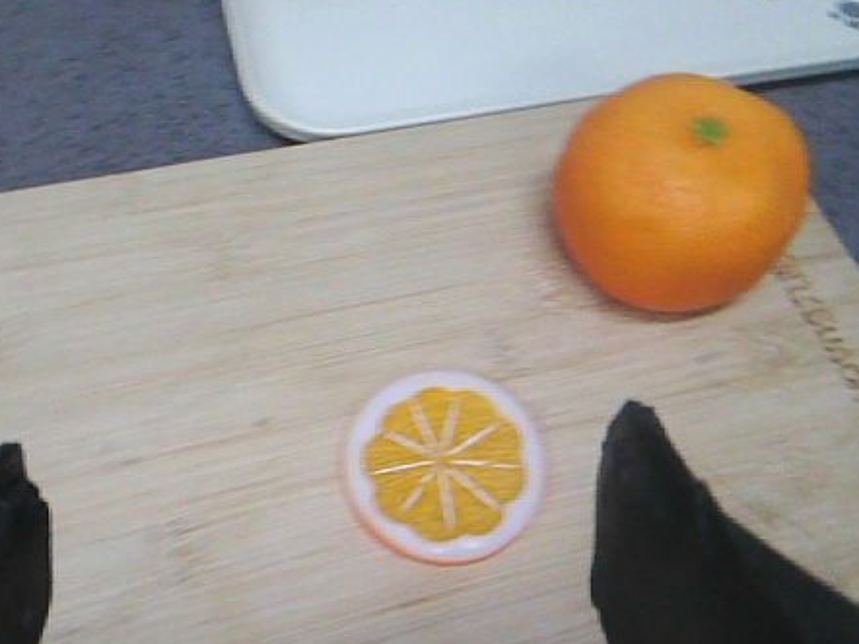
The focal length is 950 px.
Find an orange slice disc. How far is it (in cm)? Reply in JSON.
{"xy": [446, 467], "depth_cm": 26.7}
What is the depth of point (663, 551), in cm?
9.6
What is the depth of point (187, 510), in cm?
26.0
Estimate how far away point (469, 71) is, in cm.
38.5
